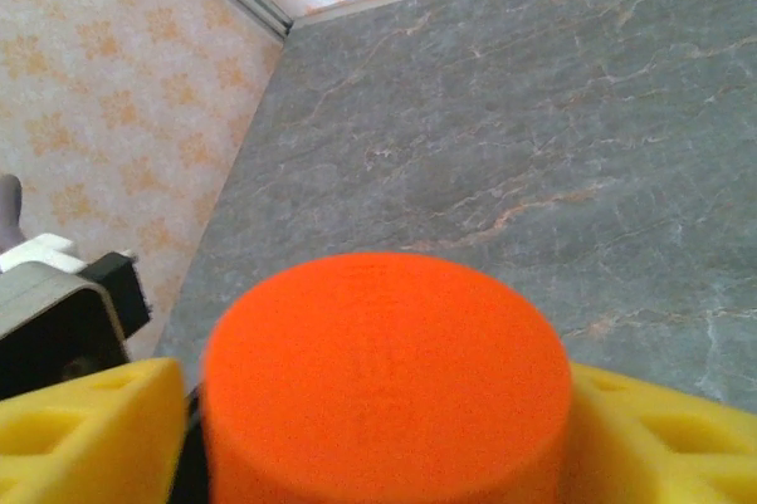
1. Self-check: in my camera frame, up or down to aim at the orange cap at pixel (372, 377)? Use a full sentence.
Aiming the end effector at the orange cap at pixel (372, 377) requires, in the camera image, a move up.
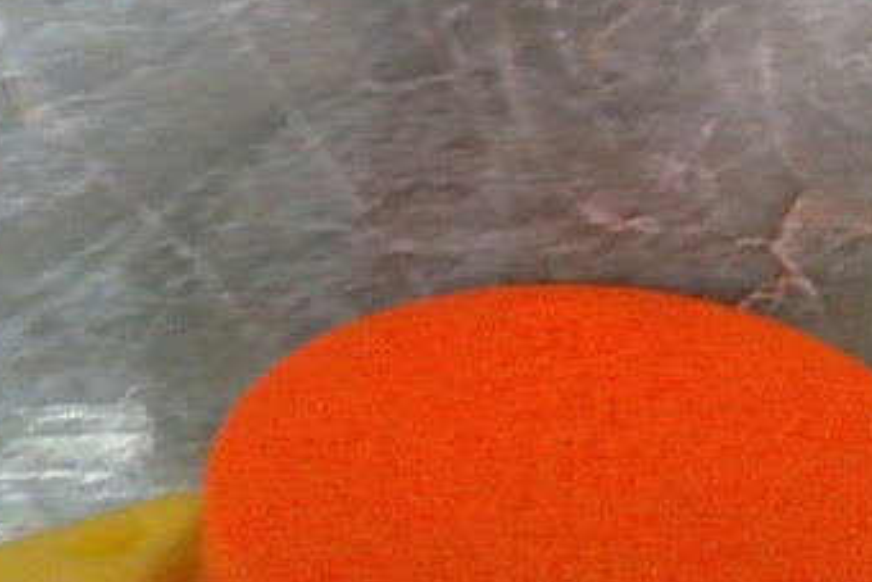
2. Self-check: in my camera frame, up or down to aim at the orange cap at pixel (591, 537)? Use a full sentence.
Aiming the end effector at the orange cap at pixel (591, 537) requires, in the camera image, a move up.
